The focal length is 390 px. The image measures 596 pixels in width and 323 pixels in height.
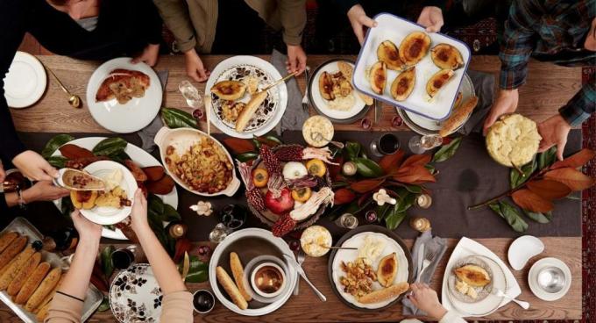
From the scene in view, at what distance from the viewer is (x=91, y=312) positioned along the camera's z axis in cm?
148

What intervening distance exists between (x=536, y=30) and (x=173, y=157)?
1392 millimetres

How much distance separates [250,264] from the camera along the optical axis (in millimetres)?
1445

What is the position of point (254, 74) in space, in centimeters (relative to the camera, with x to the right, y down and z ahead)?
(-18, -36, 159)

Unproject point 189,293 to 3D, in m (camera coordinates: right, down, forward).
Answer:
(-0.37, 0.45, 1.32)

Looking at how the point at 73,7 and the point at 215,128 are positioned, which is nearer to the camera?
the point at 73,7

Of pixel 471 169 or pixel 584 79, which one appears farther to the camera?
pixel 584 79

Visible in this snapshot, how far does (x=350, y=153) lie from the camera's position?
1.55 meters

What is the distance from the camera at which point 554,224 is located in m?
1.60

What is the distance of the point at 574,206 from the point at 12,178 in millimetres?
2243

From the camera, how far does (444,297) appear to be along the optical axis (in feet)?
5.08

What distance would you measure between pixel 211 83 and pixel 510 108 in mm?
1194

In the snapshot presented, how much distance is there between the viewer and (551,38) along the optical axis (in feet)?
4.50

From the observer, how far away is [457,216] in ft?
5.24

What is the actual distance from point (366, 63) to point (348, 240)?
26.8 inches

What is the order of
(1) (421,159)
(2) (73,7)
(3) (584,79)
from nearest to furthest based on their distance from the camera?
(2) (73,7), (1) (421,159), (3) (584,79)

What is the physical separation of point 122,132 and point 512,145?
1.53 meters

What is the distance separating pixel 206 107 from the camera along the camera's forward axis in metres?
1.51

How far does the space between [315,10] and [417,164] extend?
4.61 ft

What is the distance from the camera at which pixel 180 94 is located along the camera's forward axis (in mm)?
1583

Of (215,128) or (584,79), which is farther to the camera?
(584,79)

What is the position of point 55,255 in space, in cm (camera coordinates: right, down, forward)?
(-93, 36, 150)

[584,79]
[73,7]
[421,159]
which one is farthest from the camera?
[584,79]
